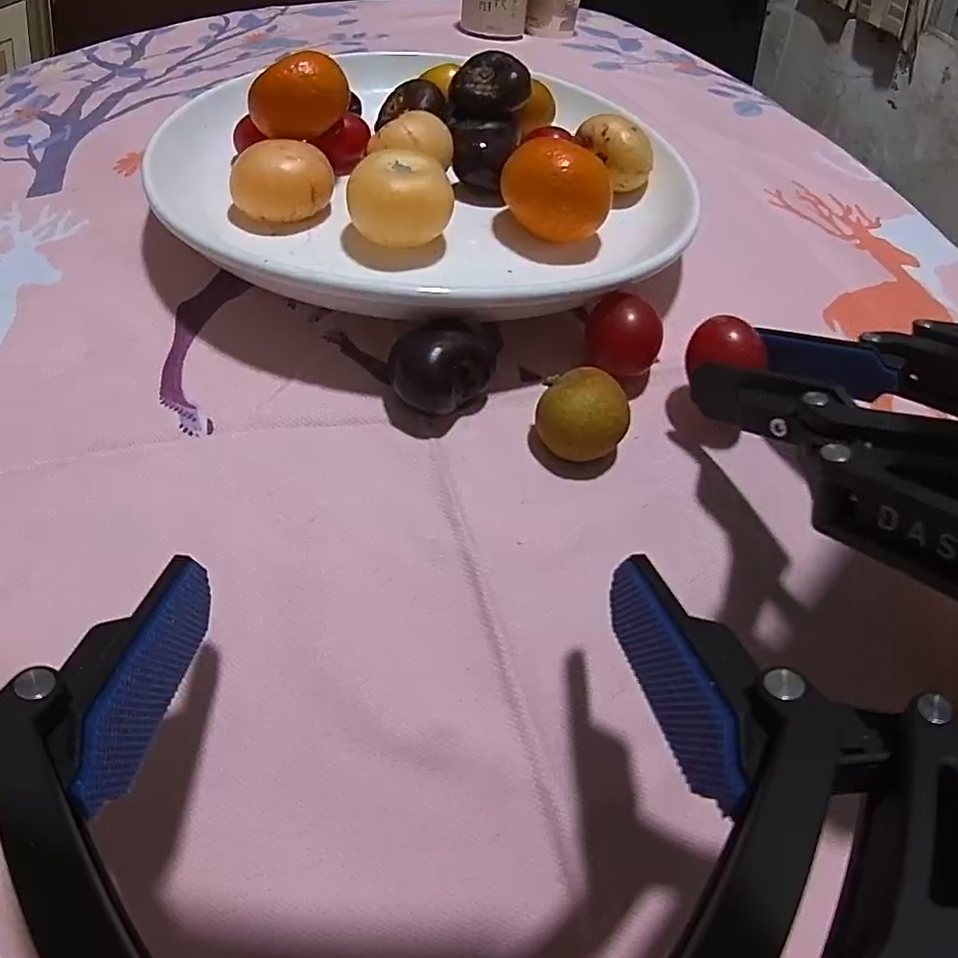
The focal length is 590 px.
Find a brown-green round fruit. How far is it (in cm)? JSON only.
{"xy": [585, 412], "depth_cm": 16.3}
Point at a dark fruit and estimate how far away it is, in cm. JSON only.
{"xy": [489, 87], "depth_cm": 25.7}
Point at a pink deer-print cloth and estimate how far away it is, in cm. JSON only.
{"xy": [408, 798], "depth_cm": 11.2}
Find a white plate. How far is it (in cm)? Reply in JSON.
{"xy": [489, 269], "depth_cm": 22.3}
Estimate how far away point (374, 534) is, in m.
0.158
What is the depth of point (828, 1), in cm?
101.0
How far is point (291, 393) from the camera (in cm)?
19.0
